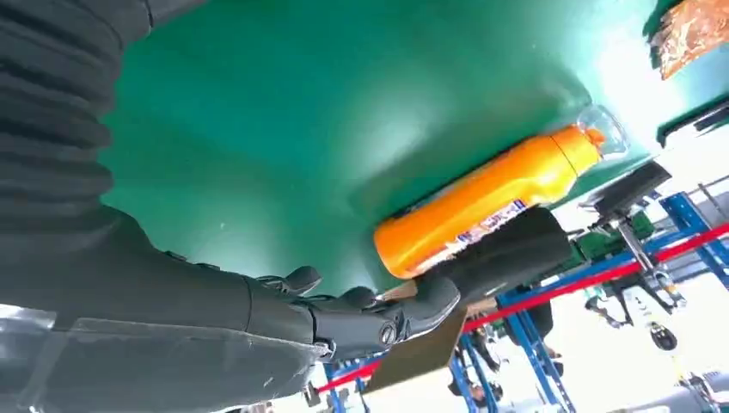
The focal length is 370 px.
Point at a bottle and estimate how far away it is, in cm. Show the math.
Position in the image: (527, 178)
Edges: (380, 256), (620, 127)
Apparent size = sqrt((620 - 380)^2 + (256 - 127)^2) = 272 px
Actual size ≈ 28.8 cm
Distance from the camera = focal length * actual size / apparent size = 370 * 28.8 / 272 = 39.2 cm
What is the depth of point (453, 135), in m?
0.351
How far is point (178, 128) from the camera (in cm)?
23.1
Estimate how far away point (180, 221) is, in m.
0.325
